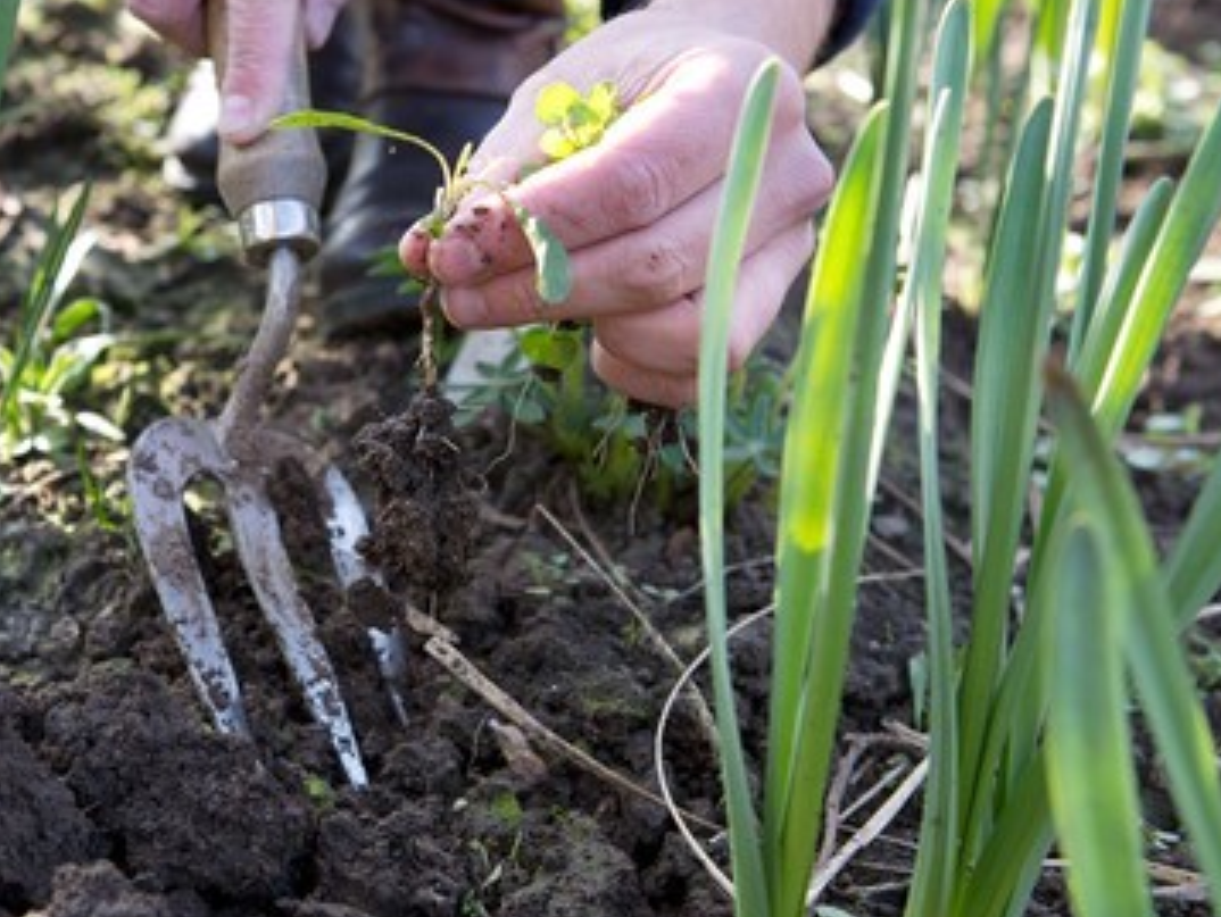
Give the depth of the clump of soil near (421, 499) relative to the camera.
1028 mm
